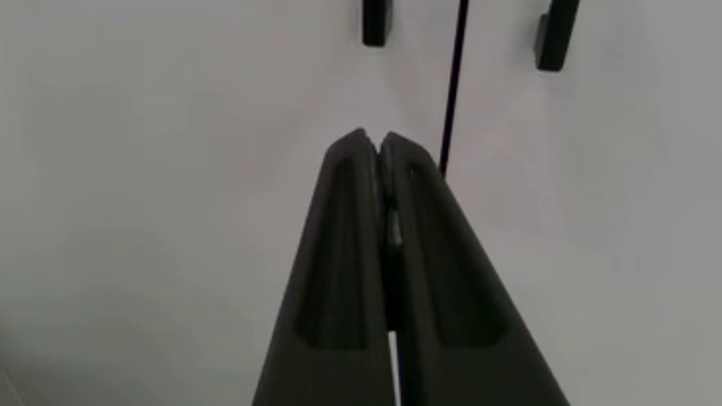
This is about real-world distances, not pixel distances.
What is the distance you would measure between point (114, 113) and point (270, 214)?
11.1 centimetres

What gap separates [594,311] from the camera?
0.415 metres

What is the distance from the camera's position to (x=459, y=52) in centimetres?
31.2

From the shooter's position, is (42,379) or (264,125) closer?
(264,125)

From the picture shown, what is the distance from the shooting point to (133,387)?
58.1cm

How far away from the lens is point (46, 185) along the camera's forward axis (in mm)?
424

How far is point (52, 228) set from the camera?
17.84 inches

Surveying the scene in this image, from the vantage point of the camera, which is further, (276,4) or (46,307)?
(46,307)

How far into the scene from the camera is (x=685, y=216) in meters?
0.354

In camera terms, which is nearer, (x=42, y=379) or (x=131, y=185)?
(x=131, y=185)

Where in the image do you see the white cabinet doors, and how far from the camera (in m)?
(197, 92), 0.352 m

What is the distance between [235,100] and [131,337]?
0.270 metres

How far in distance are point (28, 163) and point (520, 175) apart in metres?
0.309

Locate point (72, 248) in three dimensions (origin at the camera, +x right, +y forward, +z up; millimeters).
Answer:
(-210, 464, -33)

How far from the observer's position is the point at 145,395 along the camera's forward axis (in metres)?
0.585

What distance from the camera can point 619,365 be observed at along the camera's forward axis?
0.444 metres

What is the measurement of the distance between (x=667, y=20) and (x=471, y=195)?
13.4cm

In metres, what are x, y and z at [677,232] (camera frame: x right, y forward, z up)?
(0.172, 0.362, -0.016)
